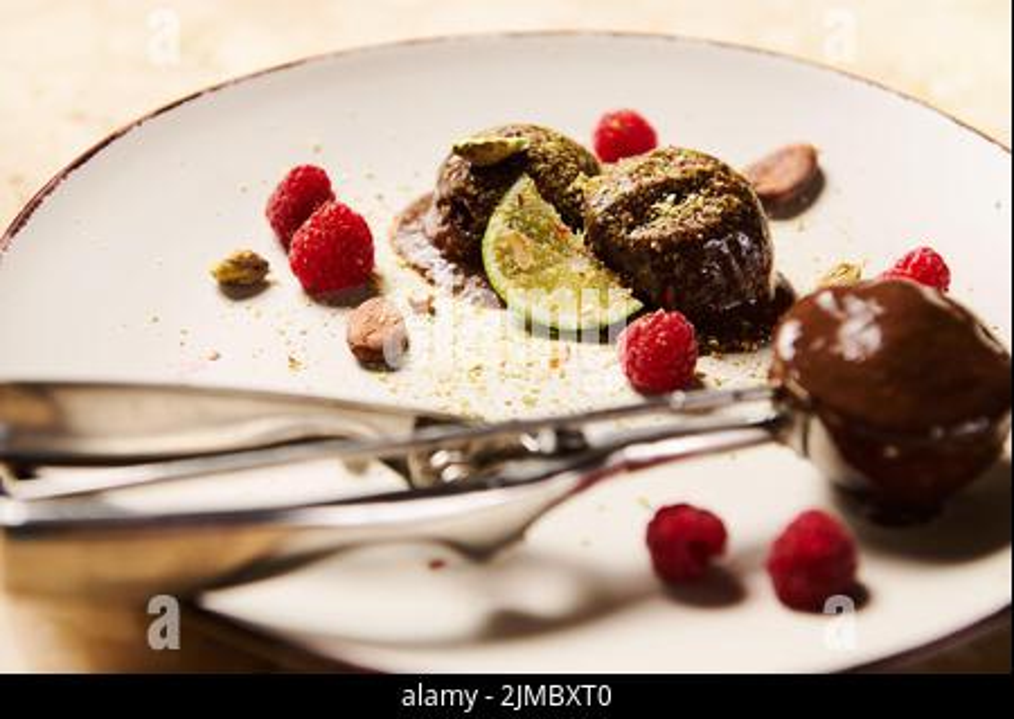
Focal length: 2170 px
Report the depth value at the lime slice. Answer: Approximately 557 millimeters
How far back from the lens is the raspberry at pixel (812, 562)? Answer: Approximately 453 millimeters
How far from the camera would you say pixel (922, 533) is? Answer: Approximately 468 millimeters
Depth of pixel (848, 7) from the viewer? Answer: Approximately 730 millimeters
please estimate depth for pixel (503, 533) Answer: Approximately 462 millimeters
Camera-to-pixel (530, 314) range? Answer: Approximately 549 millimeters
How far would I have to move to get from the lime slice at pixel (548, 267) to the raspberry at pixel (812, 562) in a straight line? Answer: Approximately 134 millimeters
